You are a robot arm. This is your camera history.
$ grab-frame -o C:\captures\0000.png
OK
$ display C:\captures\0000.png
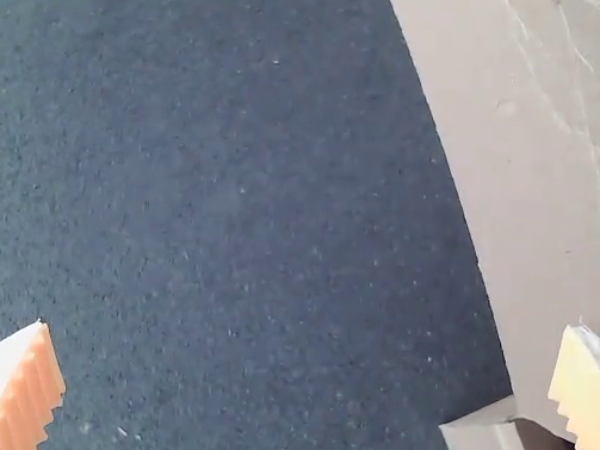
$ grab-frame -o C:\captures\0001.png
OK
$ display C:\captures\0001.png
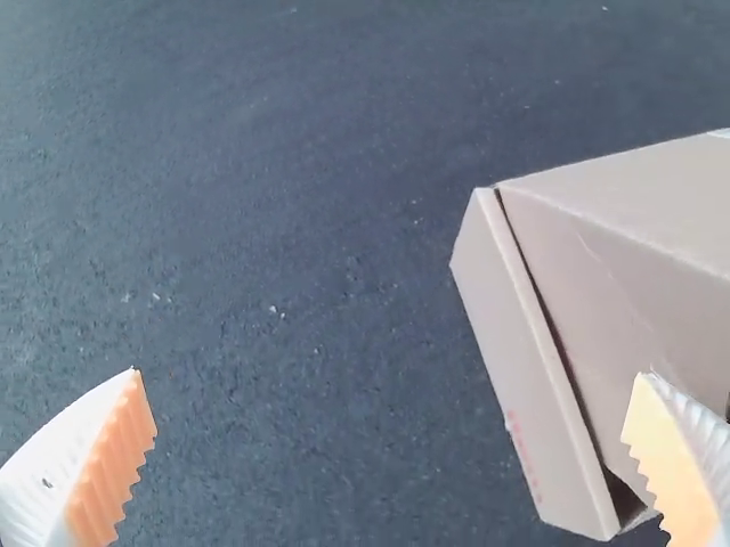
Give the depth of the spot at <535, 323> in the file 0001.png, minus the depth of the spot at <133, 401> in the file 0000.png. -6.0 centimeters
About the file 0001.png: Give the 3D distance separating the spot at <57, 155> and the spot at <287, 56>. About 14.6 centimeters
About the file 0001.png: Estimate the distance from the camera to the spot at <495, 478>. About 26.6 centimeters
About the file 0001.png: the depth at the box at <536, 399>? About 21.5 centimeters
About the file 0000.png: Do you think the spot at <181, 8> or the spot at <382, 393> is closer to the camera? The spot at <382, 393>
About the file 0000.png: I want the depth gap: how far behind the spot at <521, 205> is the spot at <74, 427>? About 10.3 centimeters
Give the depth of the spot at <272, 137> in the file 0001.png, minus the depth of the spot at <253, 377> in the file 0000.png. 5.1 centimeters
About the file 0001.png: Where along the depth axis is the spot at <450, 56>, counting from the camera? About 32.9 centimeters
